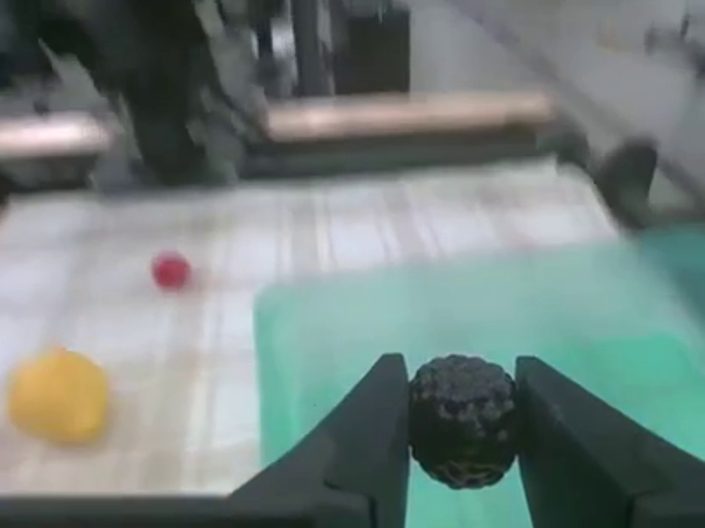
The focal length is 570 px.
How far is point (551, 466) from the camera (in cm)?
8.0
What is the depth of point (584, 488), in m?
0.070
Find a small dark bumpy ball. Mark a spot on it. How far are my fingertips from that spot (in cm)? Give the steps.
Where the fingertips would meet: pixel (451, 395), depth ≈ 10.9 cm
Small dark bumpy ball: pixel (462, 388), depth ≈ 9.7 cm
Forward = object depth − fingertip depth = 9.7 − 10.9 = -1.2 cm
Right of the fingertips ≈ 0.1 cm
Down from the fingertips ≈ -0.3 cm
Distance = √(forward² + right² + down²) = √((-1.2)² + 0.1² + (-0.3)²) = 1.2 cm
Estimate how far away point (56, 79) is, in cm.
25.5
